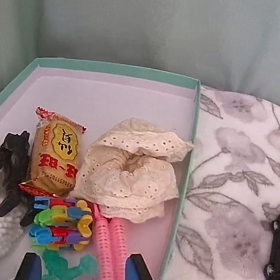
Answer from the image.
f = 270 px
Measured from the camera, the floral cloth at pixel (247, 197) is 9 inches away.
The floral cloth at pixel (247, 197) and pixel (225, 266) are 3 inches apart.
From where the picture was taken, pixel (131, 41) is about 13 inches away.
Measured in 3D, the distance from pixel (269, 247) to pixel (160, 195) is 4 inches.
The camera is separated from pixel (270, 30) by 11 inches.
